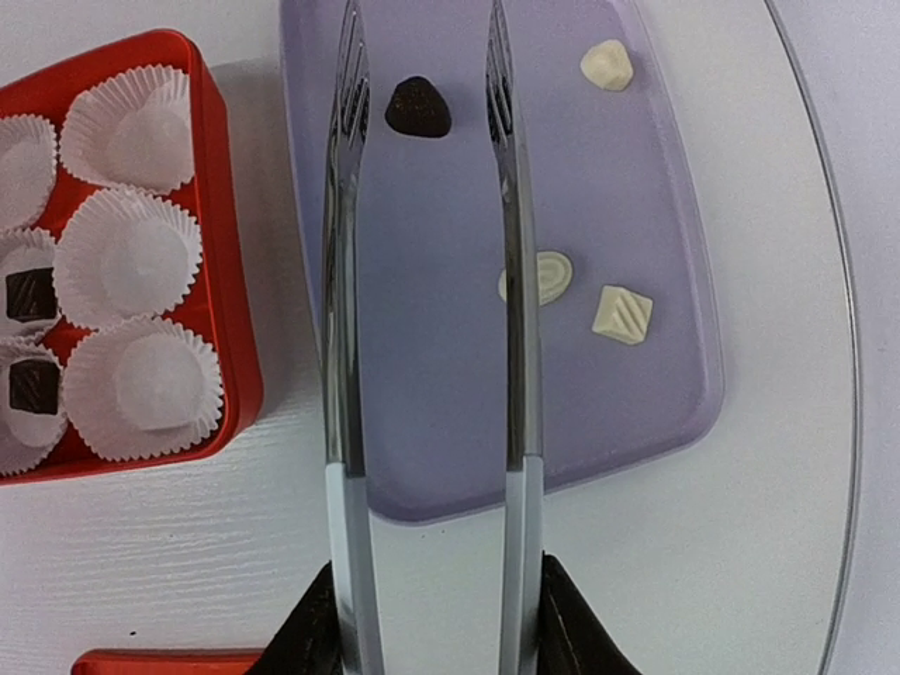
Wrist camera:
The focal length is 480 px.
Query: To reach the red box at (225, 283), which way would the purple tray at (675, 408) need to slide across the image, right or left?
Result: left
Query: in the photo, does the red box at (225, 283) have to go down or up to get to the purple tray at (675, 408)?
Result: down
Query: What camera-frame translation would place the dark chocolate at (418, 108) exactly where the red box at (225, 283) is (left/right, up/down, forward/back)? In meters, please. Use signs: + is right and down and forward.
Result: -0.075, 0.089, -0.038
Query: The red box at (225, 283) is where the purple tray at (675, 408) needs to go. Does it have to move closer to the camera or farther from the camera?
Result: closer
